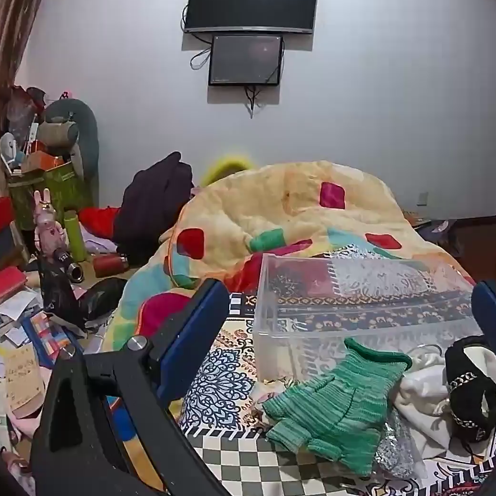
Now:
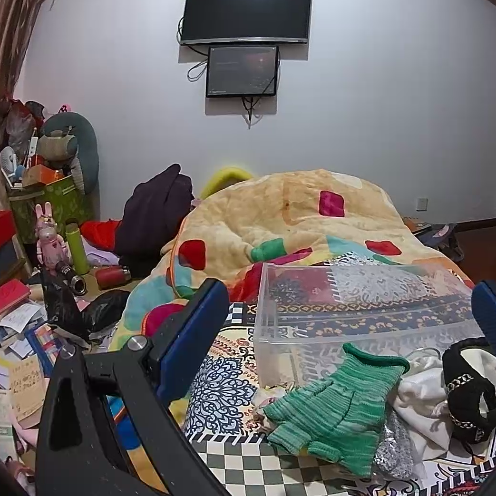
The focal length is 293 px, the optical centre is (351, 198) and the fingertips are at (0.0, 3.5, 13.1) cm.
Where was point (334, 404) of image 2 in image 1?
[335, 401]
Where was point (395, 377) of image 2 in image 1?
[397, 374]
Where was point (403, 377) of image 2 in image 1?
[405, 374]
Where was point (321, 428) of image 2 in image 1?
[322, 426]
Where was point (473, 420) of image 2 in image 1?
[475, 419]
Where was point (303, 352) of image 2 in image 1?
[302, 345]
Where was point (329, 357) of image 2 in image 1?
[328, 351]
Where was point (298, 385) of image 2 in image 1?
[297, 380]
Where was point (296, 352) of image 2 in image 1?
[295, 345]
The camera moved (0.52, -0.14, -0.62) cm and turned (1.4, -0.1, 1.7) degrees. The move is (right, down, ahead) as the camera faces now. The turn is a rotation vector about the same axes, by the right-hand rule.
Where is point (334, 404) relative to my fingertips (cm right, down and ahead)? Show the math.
Match in image 1: (335, 401)
Lens distortion: too large to triangulate
Depth by eye ≈ 16.4 cm
Right of the camera ≈ -1.2 cm
Down from the camera ≈ 14.2 cm
Offset = (right, down, depth) - fingertips = (-1.2, 14.2, 16.4) - (0.0, 3.5, 13.1) = (-1.2, 10.7, 3.3) cm
Between the fingers? no
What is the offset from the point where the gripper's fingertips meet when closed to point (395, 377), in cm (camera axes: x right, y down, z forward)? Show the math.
Match in image 1: (397, 374)
Lens distortion: too large to triangulate
Depth by eye ≈ 19.6 cm
Right of the camera ≈ 3.4 cm
Down from the camera ≈ 14.0 cm
Offset = (right, down, depth) - fingertips = (3.4, 14.0, 19.6) - (0.0, 3.5, 13.1) = (3.4, 10.5, 6.5) cm
Between the fingers? no
